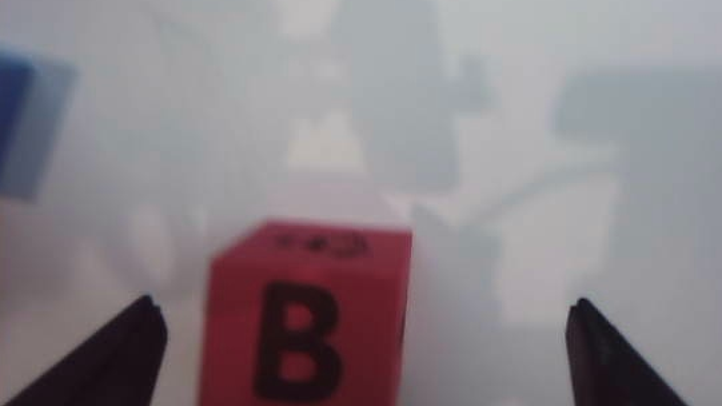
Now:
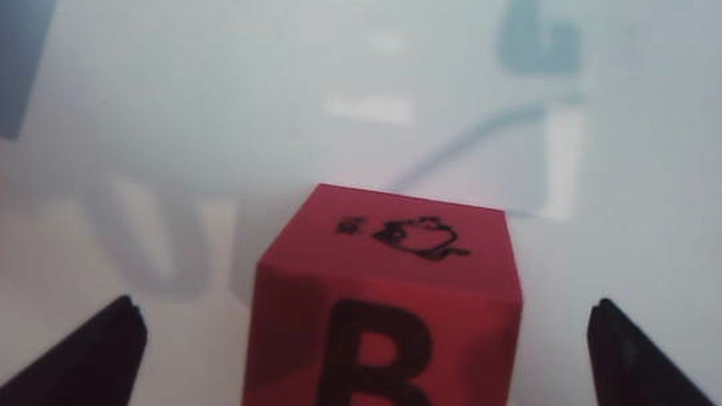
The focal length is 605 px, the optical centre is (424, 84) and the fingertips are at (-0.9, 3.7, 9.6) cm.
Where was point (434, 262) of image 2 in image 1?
[345, 258]
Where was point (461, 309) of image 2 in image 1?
[357, 282]
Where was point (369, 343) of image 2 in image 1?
[294, 312]
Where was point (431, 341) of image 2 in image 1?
[338, 309]
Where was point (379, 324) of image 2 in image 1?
[301, 296]
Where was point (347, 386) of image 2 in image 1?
[277, 347]
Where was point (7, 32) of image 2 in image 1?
[31, 126]
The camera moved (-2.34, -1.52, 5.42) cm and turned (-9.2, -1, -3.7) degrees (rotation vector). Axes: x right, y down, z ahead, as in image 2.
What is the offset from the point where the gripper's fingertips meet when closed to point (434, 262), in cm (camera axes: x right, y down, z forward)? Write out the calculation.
In image 1: (345, 258)
Lens distortion: small
With the camera's turn undone = (345, 258) rotated by (9.2, 1, 3.7) degrees = (350, 152)
Shift in y = 152 - 262 = -110 px
Pixels from centre = 152 - 84 = 68 px
Depth = (focal length * move down - pixels from centre * move ahead) / shift = (605 * (-1.52) - 68 * 5.42) / (-110) = (-919.6 - 368.56) / (-110) = -1288.16 / (-110) = 11.7 cm
Right of the camera = (x - centre x) * depth / focal length = (434 - 424) * 11.7 / 605 = 0.2 cm
Down from the camera = (y - centre y) * depth / focal length = (262 - 84) * 11.7 / 605 = 3.4 cm
From the fingertips = (right, down, depth) - fingertips = (0.2, 3.4, 11.7) - (-0.9, 3.7, 9.6) = (1.1, -0.3, 2.1) cm
Between the fingers? no
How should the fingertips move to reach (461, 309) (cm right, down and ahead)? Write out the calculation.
In image 1: (357, 282)
Lens distortion: small
With the camera's turn undone = (357, 282) rotated by (9.2, 1, 3.7) degrees = (361, 175)
Shift in y = 175 - 309 = -134 px
Pixels from centre = 175 - 84 = 91 px
Depth = (focal length * move down - pixels from centre * move ahead) / shift = (605 * (-1.52) - 91 * 5.42) / (-134) = (-919.6 - 493.22) / (-134) = -1412.82 / (-134) = 10.5 cm
Right of the camera = (x - centre x) * depth / focal length = (461 - 424) * 10.5 / 605 = 0.6 cm
Down from the camera = (y - centre y) * depth / focal length = (309 - 84) * 10.5 / 605 = 3.9 cm
From the fingertips = (right, down, depth) - fingertips = (0.6, 3.9, 10.5) - (-0.9, 3.7, 9.6) = (1.5, 0.2, 0.9) cm
Between the fingers? maybe
